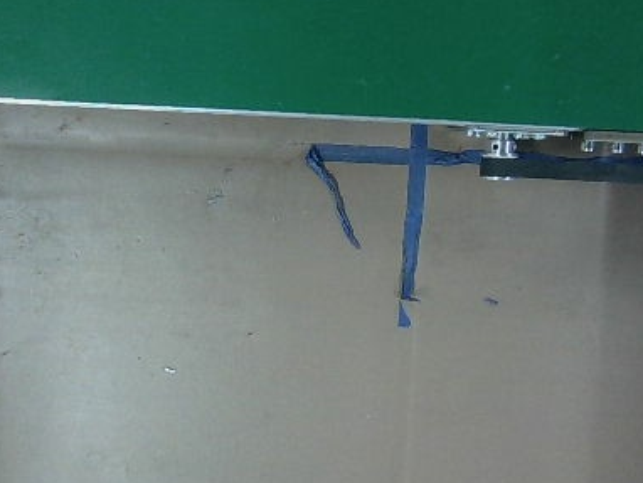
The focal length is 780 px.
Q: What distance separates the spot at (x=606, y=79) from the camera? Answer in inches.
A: Somewhere near 15 inches.
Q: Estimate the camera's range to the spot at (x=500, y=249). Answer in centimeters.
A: It's about 47 centimeters away.
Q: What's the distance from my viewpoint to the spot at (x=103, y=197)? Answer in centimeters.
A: Around 46 centimeters.
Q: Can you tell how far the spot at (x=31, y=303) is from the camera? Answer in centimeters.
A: The spot at (x=31, y=303) sits about 47 centimeters away.
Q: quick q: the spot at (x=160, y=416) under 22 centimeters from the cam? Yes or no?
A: No.
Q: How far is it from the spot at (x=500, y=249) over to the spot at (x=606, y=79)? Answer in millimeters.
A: I'd say 121 millimeters.
